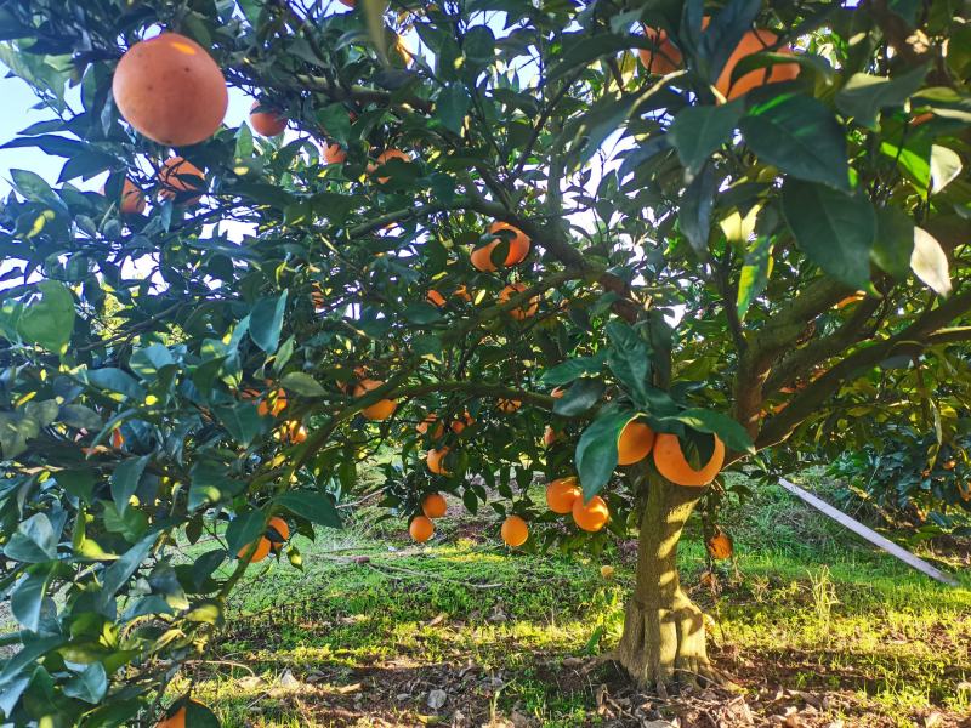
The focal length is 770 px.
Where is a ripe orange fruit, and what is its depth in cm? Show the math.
Location: (170, 90)
Edges: (125, 53), (217, 128)
Apparent size = sqrt((217 - 125)^2 + (128 - 53)^2) = 119 px
Actual size ≈ 7.7 cm
Depth = focal length * actual size / apparent size = 770 * 7.7 / 119 = 49.8 cm
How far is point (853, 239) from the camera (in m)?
0.34
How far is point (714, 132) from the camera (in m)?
0.32
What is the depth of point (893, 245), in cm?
37.5
